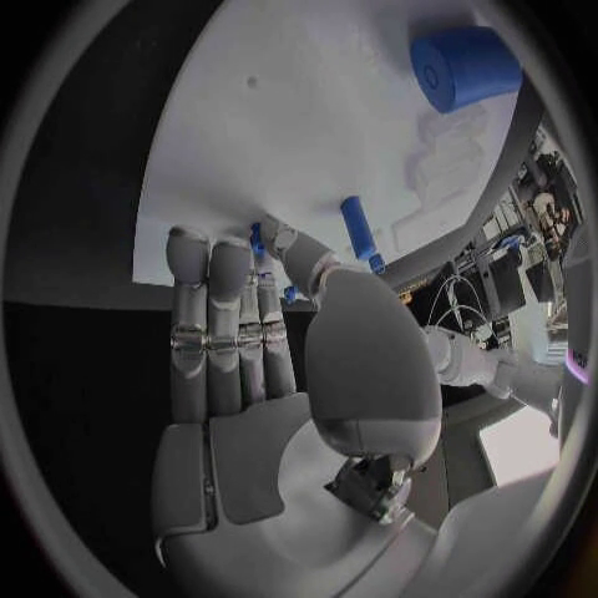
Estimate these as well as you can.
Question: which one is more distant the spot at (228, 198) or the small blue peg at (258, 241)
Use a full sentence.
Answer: Of the pair the spot at (228, 198) and the small blue peg at (258, 241), the one farther out is the small blue peg at (258, 241).

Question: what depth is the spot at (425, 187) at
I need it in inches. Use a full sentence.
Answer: The spot at (425, 187) has a depth from the camera of 5.0in.

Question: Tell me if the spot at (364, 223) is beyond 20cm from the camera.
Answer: No.

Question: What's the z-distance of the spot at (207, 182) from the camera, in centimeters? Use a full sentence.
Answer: From where the picture was taken, the spot at (207, 182) is about 7.7cm away.

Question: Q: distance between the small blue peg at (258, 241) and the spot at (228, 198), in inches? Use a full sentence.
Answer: The small blue peg at (258, 241) and the spot at (228, 198) are 1.3in apart.

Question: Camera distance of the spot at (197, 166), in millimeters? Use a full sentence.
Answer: In camera coordinates, the spot at (197, 166) has a depth of 67mm.

